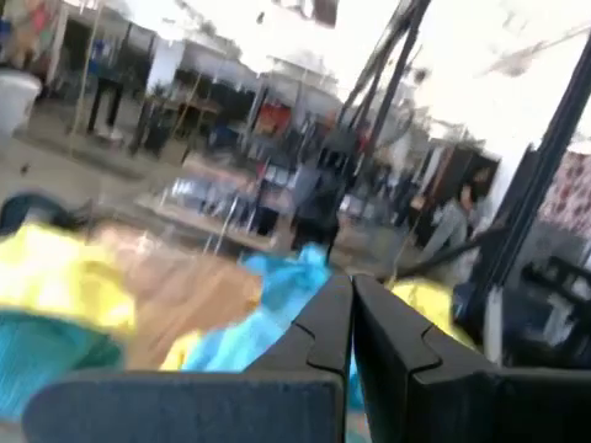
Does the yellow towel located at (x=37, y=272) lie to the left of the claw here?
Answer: yes
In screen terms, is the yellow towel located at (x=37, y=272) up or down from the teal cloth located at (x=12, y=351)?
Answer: up
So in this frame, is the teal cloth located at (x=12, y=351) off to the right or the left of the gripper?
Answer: left
